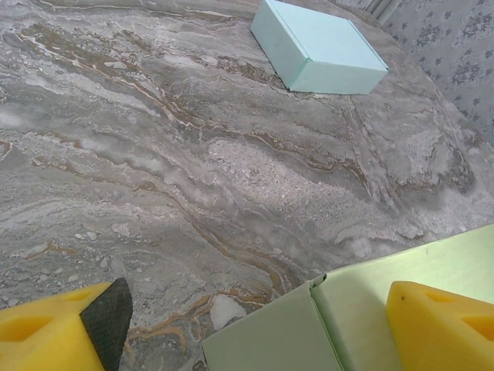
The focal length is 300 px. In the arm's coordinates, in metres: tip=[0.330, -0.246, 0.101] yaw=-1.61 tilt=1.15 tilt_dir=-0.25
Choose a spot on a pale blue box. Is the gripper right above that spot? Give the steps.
Pale blue box: at (318, 52)
Spot straight below the gripper: (182, 346)
Offset right in the image ≈ 0.092 m
Offset up in the image ≈ 0.282 m
Image right, in the arm's axes = (cos(yaw), sin(yaw)) = (cos(-1.61), sin(-1.61)) = (-0.039, -0.999)
Image up, in the arm's axes = (-sin(yaw), cos(yaw)) = (0.999, -0.039)
Move = offset right × image right + offset up × image up = 0.092 × (-0.039, -0.999) + 0.282 × (0.999, -0.039) = (0.278, -0.103) m
Goal = tip + move = (0.330, -0.246) + (0.278, -0.103) = (0.608, -0.349) m
Length of the move = √(0.278² + (-0.103)²) = 0.296 m
Lined up (within 0.02 m)? 0.296 ≥ 0.02, so no
